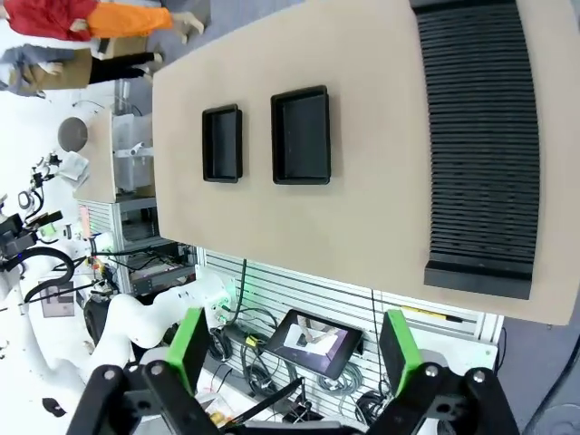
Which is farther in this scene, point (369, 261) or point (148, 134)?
point (148, 134)

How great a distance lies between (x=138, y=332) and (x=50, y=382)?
32.4cm

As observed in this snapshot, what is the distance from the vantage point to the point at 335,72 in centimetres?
57.6

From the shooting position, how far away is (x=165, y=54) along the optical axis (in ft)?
8.013

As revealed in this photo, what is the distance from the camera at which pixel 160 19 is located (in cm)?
184.7

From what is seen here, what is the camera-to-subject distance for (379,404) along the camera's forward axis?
2.564 ft

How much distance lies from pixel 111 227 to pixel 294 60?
172.5cm

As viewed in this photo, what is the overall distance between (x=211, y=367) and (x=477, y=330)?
1092 millimetres

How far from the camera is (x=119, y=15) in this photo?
159.6cm

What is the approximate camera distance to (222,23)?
192.8 cm

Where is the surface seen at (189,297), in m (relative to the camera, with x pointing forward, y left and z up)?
(1.034, 0.333, -0.236)

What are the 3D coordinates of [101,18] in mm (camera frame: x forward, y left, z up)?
(1511, 1201, 1329)

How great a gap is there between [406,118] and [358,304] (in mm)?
478

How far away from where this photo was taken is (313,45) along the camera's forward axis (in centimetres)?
59.4

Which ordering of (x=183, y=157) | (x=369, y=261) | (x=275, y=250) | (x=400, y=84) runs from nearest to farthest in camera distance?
(x=400, y=84) < (x=369, y=261) < (x=275, y=250) < (x=183, y=157)

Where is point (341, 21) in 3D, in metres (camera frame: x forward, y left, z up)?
(0.543, -0.101, 0.403)

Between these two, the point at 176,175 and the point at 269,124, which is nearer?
the point at 269,124

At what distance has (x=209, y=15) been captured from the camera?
199.9 centimetres

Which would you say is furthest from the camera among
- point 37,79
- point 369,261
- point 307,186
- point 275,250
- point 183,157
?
point 37,79

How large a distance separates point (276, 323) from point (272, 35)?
82.4cm

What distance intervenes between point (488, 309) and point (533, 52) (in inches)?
16.74

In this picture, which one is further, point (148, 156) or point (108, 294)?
point (148, 156)

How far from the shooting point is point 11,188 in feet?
7.644
